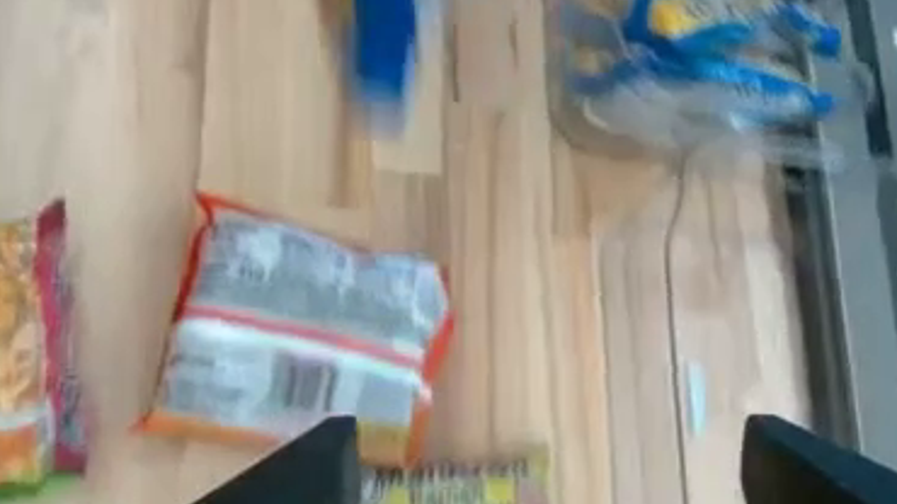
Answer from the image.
Q: how far are the fingertips from the orange-white packet at pixel (311, 328)? (Unit: millimetres)
=> 284
